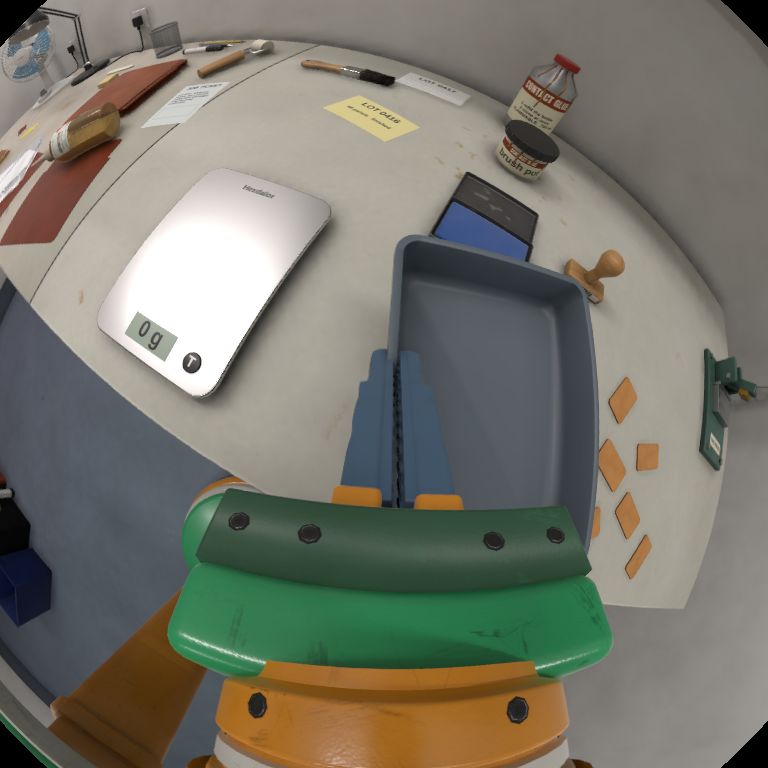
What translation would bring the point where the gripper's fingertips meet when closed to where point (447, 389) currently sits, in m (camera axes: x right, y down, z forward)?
(0.034, 0.014, 0.022)

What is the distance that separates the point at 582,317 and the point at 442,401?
122 mm

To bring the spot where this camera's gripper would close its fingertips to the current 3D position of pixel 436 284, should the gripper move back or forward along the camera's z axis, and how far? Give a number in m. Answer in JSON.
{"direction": "forward", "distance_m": 0.034}

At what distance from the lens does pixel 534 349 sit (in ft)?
0.680

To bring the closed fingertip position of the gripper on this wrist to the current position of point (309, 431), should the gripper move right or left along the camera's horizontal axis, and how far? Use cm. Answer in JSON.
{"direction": "left", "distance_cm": 6.6}

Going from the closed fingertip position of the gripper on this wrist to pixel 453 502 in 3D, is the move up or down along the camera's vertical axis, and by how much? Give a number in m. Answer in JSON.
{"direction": "down", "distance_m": 0.041}

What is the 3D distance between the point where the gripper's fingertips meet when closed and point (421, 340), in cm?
3.5

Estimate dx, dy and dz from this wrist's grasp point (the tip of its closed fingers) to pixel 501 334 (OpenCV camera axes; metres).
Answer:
(0.077, -0.024, 0.036)

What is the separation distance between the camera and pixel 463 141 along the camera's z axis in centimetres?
34.2

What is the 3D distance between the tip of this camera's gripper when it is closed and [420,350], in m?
0.031

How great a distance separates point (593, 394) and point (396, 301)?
0.143 m

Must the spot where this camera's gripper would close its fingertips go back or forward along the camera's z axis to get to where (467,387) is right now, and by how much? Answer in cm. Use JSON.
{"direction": "forward", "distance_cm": 2.5}

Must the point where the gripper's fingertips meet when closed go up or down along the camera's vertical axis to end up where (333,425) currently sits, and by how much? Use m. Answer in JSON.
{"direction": "down", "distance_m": 0.044}

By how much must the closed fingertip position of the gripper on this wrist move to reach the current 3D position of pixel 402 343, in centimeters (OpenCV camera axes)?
(0.5, -1.4, 2.1)

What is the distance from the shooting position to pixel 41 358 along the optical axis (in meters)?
0.782

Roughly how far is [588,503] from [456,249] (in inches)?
7.27

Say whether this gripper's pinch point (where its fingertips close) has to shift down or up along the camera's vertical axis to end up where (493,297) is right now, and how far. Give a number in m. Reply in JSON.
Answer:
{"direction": "up", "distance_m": 0.052}

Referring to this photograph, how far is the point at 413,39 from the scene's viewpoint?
0.333m

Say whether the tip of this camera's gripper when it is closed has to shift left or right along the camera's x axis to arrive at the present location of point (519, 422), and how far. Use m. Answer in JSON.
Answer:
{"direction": "right", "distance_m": 0.086}

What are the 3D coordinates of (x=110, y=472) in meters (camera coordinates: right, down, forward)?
(-1.024, 0.331, 0.796)
